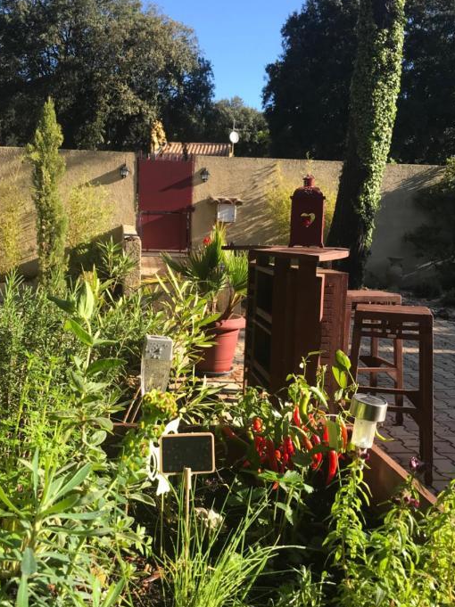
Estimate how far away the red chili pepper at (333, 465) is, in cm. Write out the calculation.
Endpoints: (331, 450), (329, 483)
Physical size ≈ 10.5 cm
Size in the image = √((331 − 329)² + (483 − 450)²) = 33 px
Focal length ≈ 570 px
Depth = focal length × physical size ÷ size in the image = 570 × 10.5 ÷ 33 = 181.4 cm
